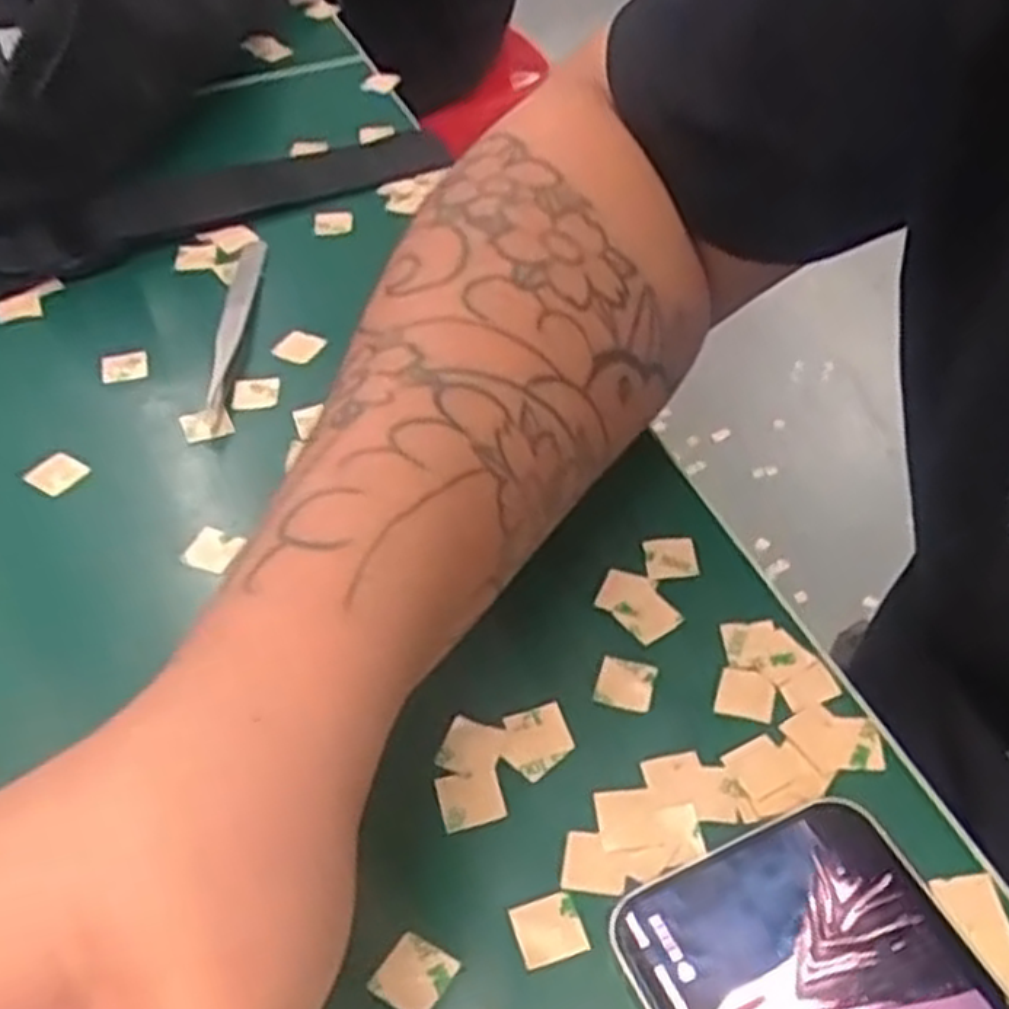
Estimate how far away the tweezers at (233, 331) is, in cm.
38.7
